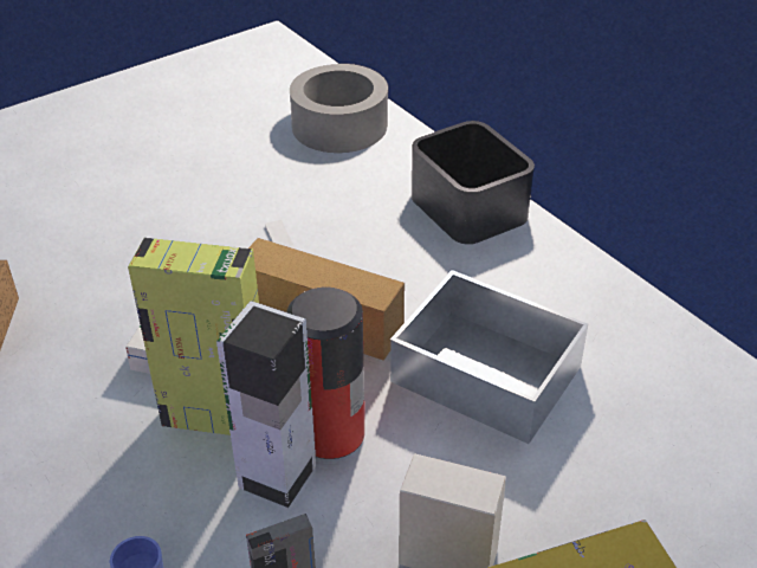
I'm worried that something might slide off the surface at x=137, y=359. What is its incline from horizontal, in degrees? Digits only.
90

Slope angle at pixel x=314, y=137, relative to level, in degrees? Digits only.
90

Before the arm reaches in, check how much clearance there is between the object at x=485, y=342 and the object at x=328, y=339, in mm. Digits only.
48

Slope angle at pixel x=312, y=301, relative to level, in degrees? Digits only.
0

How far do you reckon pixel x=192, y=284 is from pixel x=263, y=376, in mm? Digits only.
88

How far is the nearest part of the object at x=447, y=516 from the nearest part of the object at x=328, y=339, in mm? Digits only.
78

